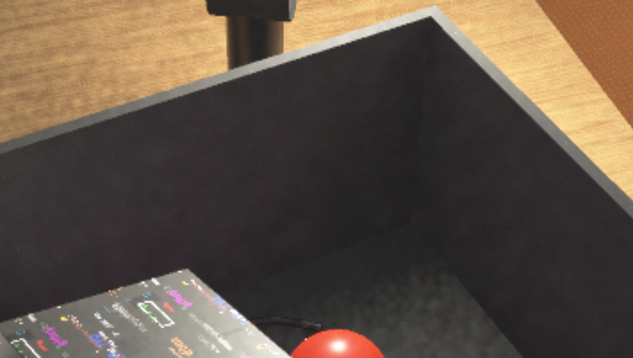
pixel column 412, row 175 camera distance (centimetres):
108.1
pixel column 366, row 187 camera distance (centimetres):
106.2
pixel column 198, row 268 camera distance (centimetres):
102.2
